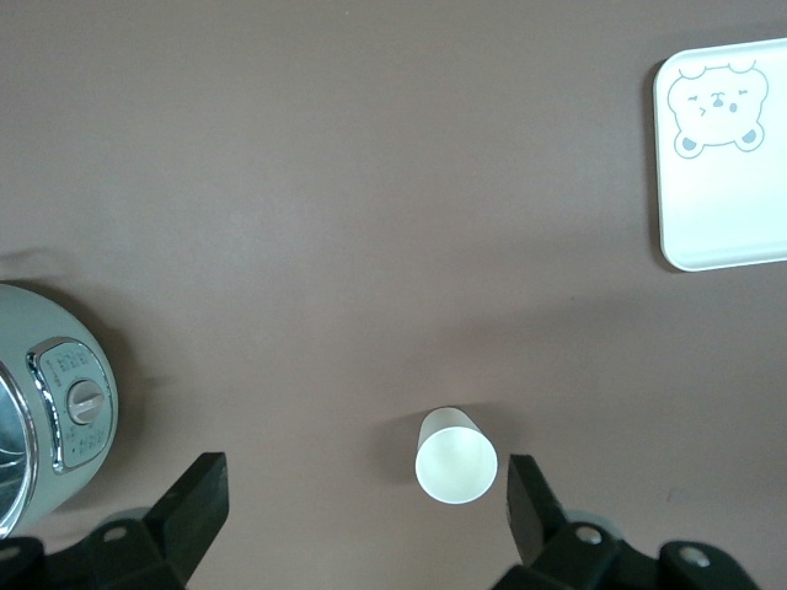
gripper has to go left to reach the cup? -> no
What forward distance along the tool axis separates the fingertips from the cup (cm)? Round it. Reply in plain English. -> Still 26 centimeters.
